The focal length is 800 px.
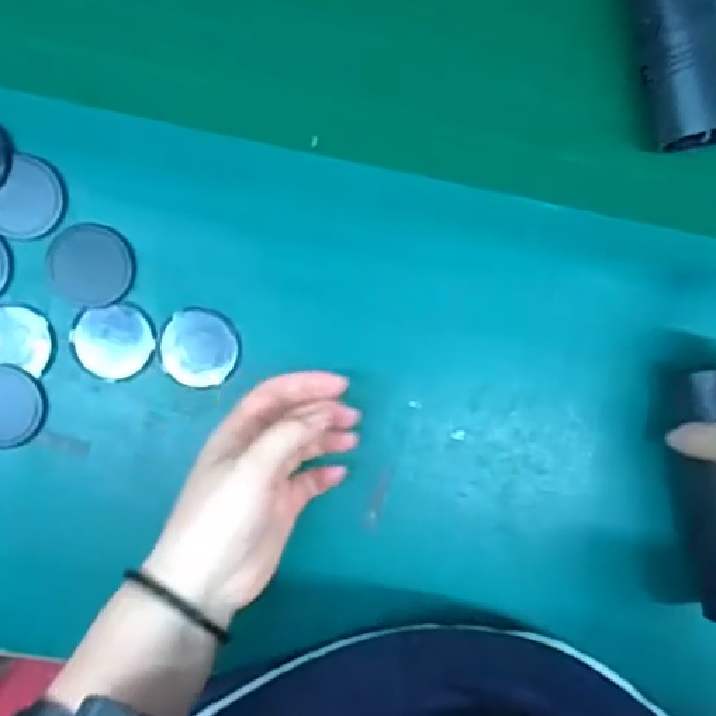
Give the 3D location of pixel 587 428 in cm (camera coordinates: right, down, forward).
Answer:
(15.5, 4.8, 52.4)

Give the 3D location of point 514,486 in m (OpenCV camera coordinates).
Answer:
(0.105, 0.086, 0.518)

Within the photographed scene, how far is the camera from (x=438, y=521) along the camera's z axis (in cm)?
51.2

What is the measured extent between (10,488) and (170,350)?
0.433 feet

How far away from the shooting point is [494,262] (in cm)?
53.6

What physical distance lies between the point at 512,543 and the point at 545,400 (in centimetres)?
9.7

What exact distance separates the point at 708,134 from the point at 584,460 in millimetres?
227

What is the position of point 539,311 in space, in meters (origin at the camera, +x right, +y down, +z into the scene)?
(0.122, -0.029, 0.528)

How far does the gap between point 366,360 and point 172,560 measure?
203mm

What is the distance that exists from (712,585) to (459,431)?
194 mm

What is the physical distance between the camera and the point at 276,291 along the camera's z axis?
0.528 meters

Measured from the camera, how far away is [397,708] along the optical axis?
0.353 meters

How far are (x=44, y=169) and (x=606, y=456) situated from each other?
0.403 metres

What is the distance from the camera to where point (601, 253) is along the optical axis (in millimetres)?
534

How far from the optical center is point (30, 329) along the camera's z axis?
51.0 cm

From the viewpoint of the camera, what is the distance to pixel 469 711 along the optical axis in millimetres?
349

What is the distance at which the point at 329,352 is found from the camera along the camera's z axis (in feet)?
1.737

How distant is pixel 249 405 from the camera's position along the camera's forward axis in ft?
1.419
